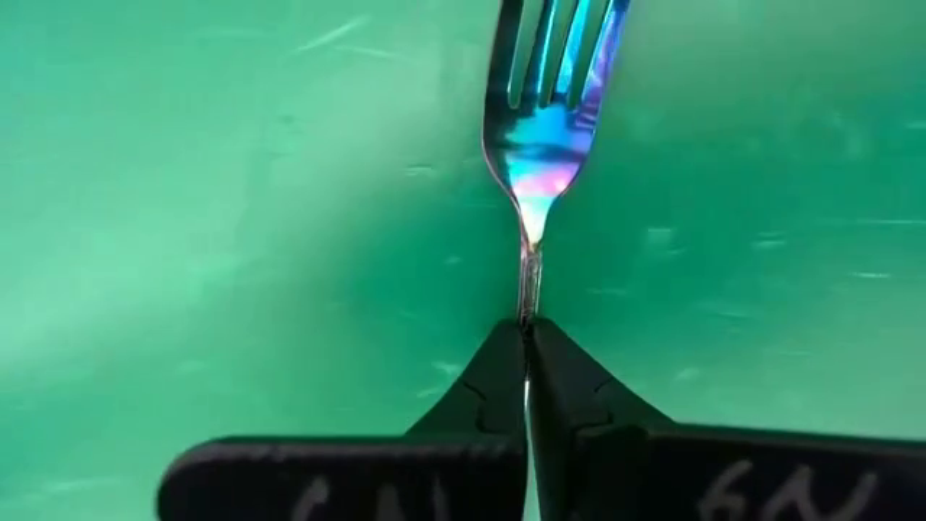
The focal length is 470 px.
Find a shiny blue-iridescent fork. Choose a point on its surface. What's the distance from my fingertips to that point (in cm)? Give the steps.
Where the fingertips would meet: at (513, 343), depth ~ 10.9 cm
Shiny blue-iridescent fork: at (538, 128), depth ~ 10.1 cm
Forward = object depth - fingertip depth = 10.1 - 10.9 = -0.8 cm
Right of the fingertips ~ 0.5 cm
Down from the fingertips ~ -4.8 cm
Straight-line distance = sqrt(forward**2 + right**2 + down**2) = sqrt((-0.8)**2 + 0.5**2 + (-4.8)**2) = 4.9 cm
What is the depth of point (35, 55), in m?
0.118
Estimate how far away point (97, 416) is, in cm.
14.9
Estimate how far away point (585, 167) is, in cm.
10.5
